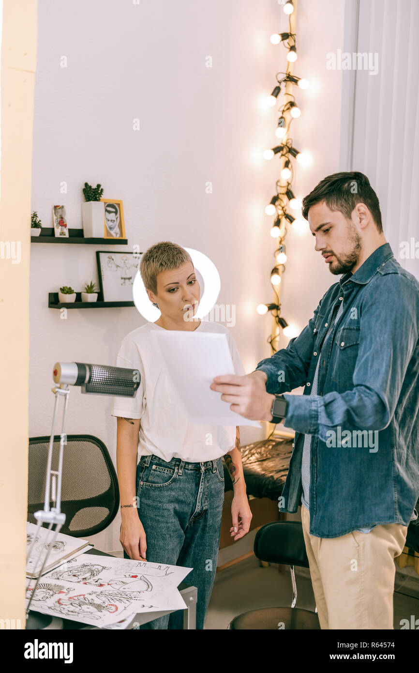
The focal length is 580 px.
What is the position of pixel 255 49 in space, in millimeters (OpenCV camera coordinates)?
(282, -1750, 3525)

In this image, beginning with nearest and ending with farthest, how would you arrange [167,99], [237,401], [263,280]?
[237,401] → [167,99] → [263,280]

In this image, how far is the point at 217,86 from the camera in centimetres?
329

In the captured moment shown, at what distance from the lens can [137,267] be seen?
113 inches

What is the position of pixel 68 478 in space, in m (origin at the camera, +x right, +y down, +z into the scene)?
(-0.56, 0.57, 2.31)

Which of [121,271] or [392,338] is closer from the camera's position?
[392,338]

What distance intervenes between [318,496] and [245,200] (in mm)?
2406

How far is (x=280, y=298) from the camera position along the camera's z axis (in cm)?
379

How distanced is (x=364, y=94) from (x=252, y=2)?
91 centimetres

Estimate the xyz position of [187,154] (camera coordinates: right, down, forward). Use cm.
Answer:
(-12, -99, 314)

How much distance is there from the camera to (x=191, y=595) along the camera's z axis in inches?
54.9

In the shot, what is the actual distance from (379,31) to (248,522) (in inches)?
108

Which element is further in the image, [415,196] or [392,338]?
[415,196]

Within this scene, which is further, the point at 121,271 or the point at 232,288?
the point at 232,288

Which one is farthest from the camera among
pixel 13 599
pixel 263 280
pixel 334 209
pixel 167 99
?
pixel 263 280

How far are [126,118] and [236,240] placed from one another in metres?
1.02

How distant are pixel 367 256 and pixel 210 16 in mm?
2359

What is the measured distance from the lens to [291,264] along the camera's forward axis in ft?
12.2

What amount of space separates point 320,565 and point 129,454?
0.65 metres

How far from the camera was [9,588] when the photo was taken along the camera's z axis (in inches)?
34.6

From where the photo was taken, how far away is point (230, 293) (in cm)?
350

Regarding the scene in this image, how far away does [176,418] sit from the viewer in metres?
1.77

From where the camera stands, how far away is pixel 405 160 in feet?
10.2
